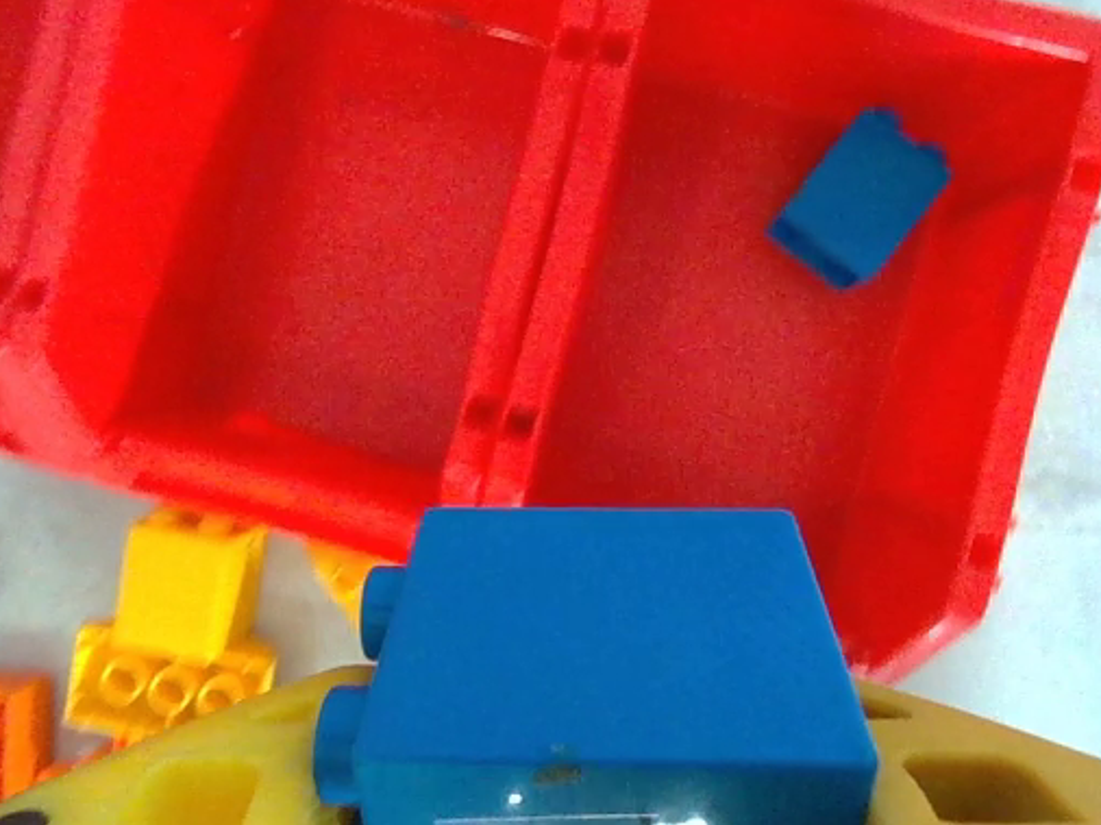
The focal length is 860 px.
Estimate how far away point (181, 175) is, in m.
0.246
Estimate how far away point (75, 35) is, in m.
0.202
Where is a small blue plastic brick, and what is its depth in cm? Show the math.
Location: (877, 181)
Edges: (811, 266), (909, 140)
Apparent span = √((909 - 811)² + (266 - 140)²) = 160 px
Actual span ≈ 4.5 cm
Depth = focal length × actual span / apparent span = 860 × 4.5 / 160 = 24.2 cm
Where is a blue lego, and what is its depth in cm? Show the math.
Location: (608, 721)
Edges: (323, 712), (860, 712)
Apparent span = 860 - 323 = 537 px
Actual span ≈ 4.3 cm
Depth = focal length × actual span / apparent span = 860 × 4.3 / 537 = 6.9 cm
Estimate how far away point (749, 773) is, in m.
0.061
